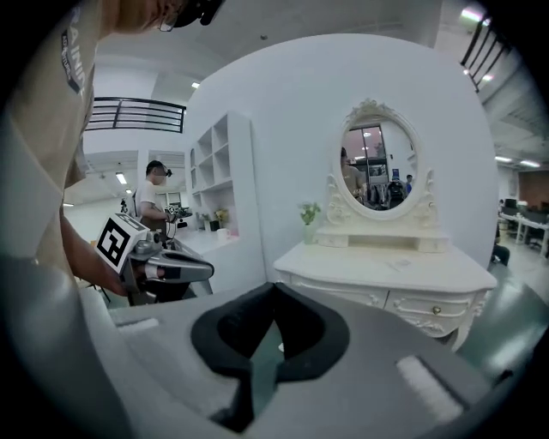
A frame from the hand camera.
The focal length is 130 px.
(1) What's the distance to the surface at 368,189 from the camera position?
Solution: About 67.9 centimetres.
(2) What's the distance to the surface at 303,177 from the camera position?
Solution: About 91.2 centimetres.
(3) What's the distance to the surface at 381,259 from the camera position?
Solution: About 47.8 centimetres.
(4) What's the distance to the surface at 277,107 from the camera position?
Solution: About 92.3 centimetres.
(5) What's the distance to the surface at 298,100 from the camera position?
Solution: About 80.8 centimetres.
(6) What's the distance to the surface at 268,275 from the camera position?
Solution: About 129.7 centimetres.
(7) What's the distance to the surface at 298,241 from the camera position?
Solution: About 102.3 centimetres.
